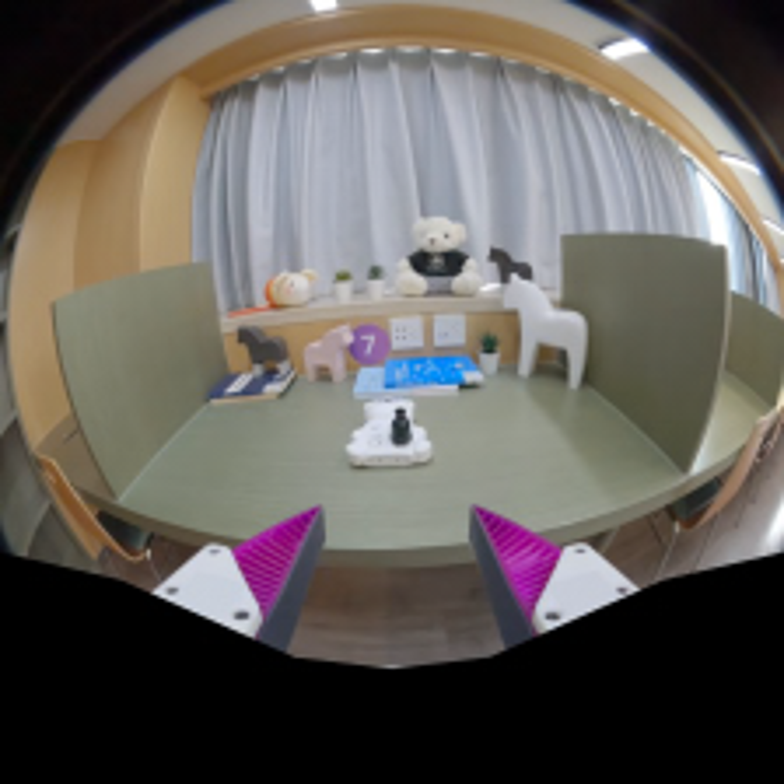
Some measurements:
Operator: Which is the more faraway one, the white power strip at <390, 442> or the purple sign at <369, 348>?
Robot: purple sign
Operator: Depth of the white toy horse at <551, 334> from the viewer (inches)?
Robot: 26.3
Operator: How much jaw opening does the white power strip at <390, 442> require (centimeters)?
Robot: 11.9
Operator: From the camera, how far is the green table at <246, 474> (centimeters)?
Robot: 46.5
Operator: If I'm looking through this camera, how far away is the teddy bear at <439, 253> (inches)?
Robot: 32.0
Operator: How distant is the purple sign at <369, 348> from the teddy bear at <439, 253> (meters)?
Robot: 0.341
